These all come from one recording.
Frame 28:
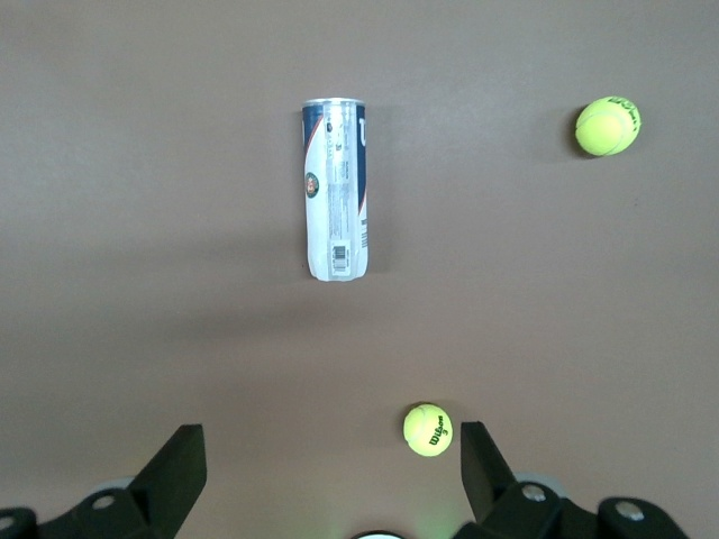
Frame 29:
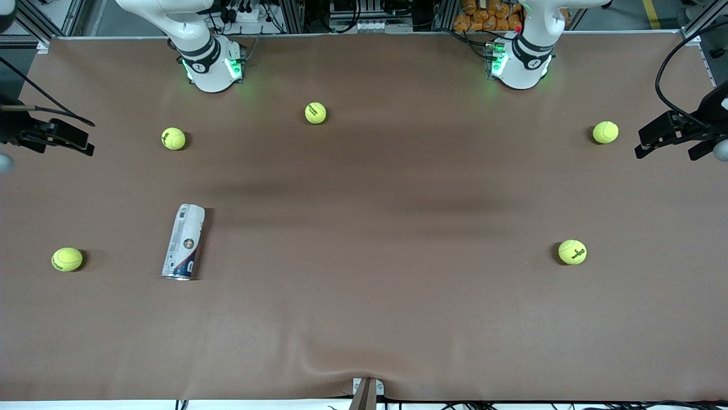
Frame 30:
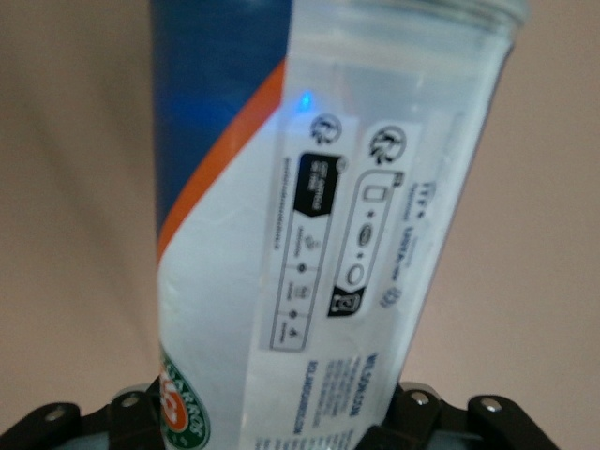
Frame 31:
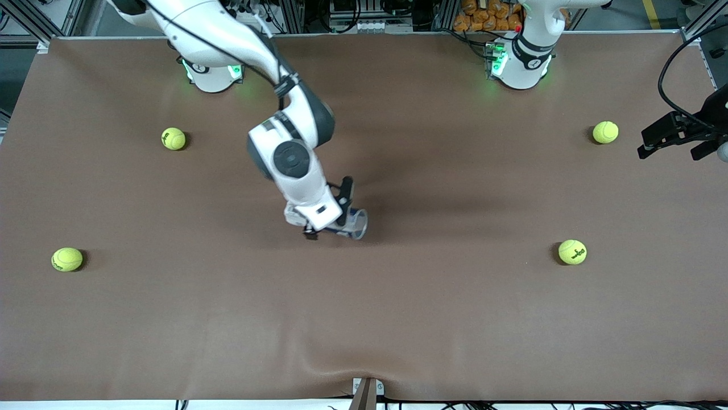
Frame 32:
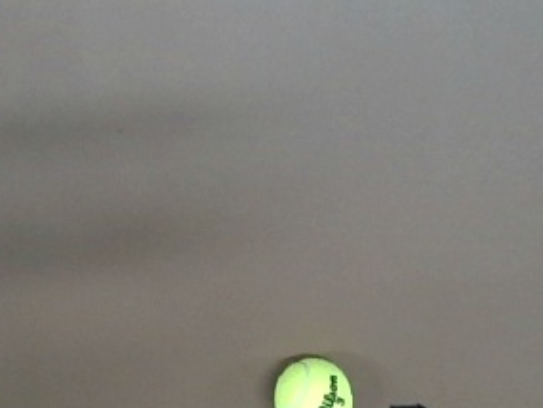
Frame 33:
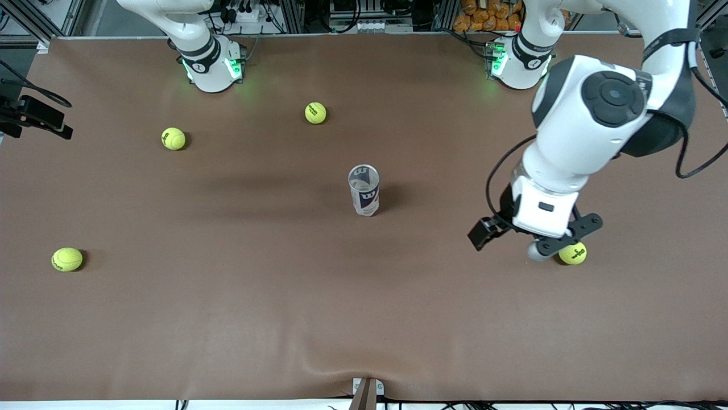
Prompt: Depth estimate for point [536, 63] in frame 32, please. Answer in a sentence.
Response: From the look of it, point [536, 63] in frame 32 is 619 mm from the camera.

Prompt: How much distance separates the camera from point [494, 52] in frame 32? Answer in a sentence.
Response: Measured from the camera, point [494, 52] in frame 32 is 615 mm away.

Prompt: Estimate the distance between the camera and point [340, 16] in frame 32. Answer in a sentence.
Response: The range from the camera to point [340, 16] in frame 32 is 601 mm.

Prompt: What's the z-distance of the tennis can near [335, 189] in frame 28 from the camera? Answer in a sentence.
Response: The tennis can near [335, 189] in frame 28 has a depth from the camera of 495 mm.

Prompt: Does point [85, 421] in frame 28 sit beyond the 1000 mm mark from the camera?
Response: no

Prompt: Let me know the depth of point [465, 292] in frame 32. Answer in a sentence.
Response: Along the camera's viewing axis, point [465, 292] in frame 32 is 676 mm out.

